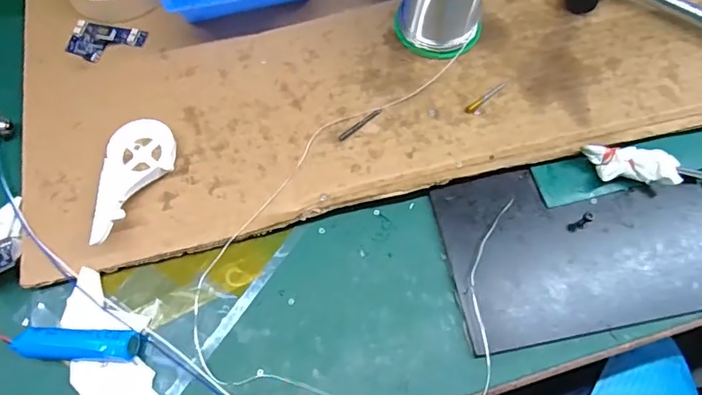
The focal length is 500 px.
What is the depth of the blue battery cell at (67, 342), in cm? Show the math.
Opposite edges: (10, 342), (140, 346)
True span: about 7.9 cm
Span in the image = sqrt((140 - 10)^2 + (346 - 342)^2) = 130 px
Distance from the camera = focal length * true span / span in the image = 500 * 7.9 / 130 = 30.4 cm
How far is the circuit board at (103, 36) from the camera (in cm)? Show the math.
Opposite edges: (71, 33), (144, 44)
True span: about 5.8 cm
Span in the image = sqrt((144 - 71)^2 + (44 - 33)^2) = 74 px
Distance from the camera = focal length * true span / span in the image = 500 * 5.8 / 74 = 39.2 cm
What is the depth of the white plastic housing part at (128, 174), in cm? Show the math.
Opposite edges: (177, 146), (89, 238)
True span: about 8.6 cm
Span in the image = sqrt((177 - 89)^2 + (238 - 146)^2) = 127 px
Distance from the camera = focal length * true span / span in the image = 500 * 8.6 / 127 = 33.9 cm
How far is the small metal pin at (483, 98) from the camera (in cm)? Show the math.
Opposite edges: (465, 113), (505, 84)
True span: about 3.6 cm
Span in the image = sqrt((505 - 465)^2 + (113 - 84)^2) = 49 px
Distance from the camera = focal length * true span / span in the image = 500 * 3.6 / 49 = 36.7 cm
